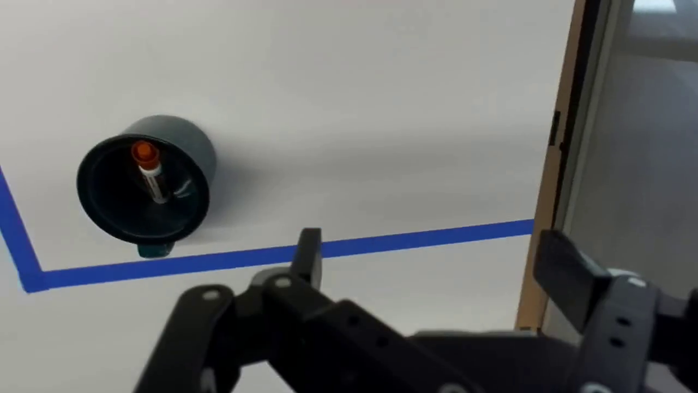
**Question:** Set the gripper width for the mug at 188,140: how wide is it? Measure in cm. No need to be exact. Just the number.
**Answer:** 13

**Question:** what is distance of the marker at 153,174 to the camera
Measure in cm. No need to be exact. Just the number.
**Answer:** 35

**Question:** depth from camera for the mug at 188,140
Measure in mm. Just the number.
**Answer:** 366

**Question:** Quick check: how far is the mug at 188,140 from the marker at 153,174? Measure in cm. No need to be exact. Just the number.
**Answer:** 4

